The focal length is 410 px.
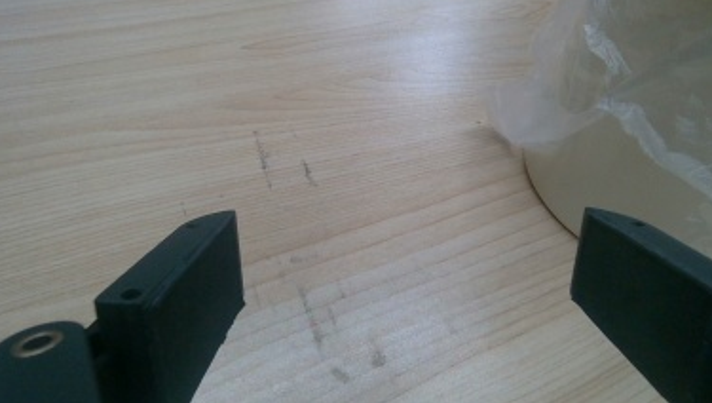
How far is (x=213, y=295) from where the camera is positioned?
0.083 metres

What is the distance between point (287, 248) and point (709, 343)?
0.503ft

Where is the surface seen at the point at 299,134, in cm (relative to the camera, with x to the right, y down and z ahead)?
(-3.2, -3.8, 23.2)

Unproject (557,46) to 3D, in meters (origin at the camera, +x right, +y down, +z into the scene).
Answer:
(0.096, -0.073, 0.193)

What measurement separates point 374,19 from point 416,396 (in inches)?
10.22

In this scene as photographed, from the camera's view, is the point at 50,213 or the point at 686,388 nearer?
the point at 686,388

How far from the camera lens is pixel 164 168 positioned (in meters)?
0.213

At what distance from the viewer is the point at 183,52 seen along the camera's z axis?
270 millimetres

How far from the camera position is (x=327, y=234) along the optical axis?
19.4 centimetres

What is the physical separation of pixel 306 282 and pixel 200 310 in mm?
103

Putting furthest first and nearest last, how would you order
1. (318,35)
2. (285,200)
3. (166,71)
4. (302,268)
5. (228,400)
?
(318,35) → (166,71) → (285,200) → (302,268) → (228,400)

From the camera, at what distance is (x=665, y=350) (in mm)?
71

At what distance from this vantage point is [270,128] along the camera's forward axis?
23.3 centimetres

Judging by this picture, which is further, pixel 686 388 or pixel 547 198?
pixel 547 198

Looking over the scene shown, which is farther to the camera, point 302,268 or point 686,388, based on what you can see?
point 302,268

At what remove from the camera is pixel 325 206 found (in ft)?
0.668

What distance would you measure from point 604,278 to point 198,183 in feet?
0.595

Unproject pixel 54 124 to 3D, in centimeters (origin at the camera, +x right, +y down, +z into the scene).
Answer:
(-16.4, -4.2, 22.6)

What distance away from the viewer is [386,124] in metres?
0.241

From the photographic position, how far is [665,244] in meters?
0.075

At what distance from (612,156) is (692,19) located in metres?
0.048

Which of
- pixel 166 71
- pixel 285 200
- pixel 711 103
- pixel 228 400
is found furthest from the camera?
pixel 166 71

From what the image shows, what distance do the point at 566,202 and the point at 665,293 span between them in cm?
13.1
